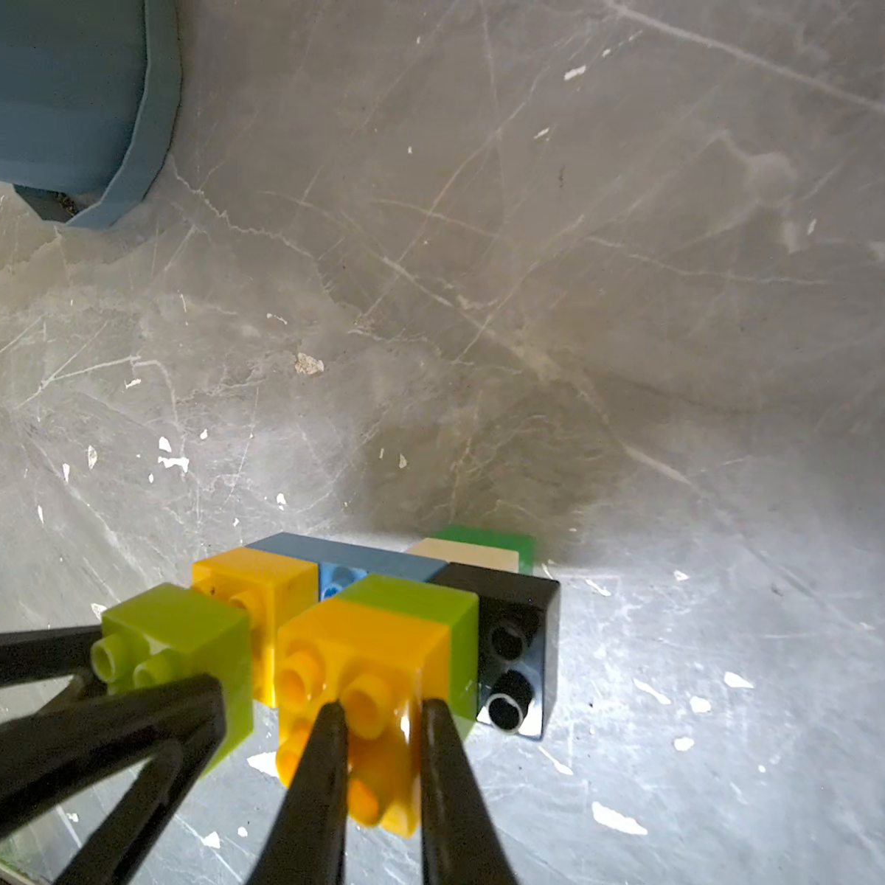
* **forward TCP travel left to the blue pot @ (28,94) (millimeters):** 166
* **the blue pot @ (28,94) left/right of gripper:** left
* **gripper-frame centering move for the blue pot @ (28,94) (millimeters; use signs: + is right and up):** -139, 116
